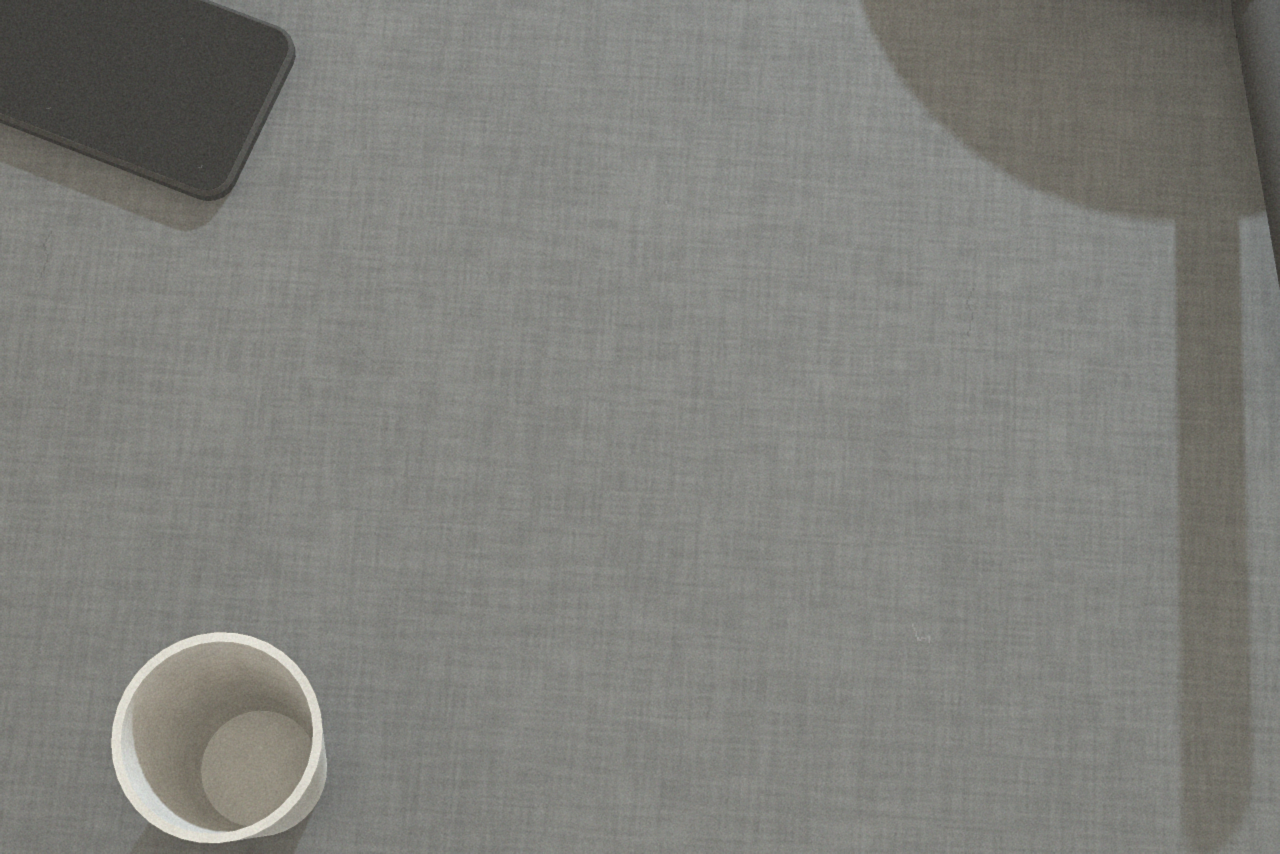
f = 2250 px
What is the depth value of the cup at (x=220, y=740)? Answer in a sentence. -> The cup at (x=220, y=740) has a depth from the camera of 81.4 centimeters.
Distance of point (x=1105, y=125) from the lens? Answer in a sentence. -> The camera sees point (x=1105, y=125) at a depth of 88.3 centimeters.
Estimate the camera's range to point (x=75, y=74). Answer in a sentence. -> Point (x=75, y=74) sits 87.9 centimeters from the camera.
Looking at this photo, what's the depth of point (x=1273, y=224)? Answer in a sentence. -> Relative to the camera, point (x=1273, y=224) sits at a depth of 81.4 centimeters.
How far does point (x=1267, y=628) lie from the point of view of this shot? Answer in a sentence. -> Point (x=1267, y=628) lies at roughly 82.9 centimeters from the camera.
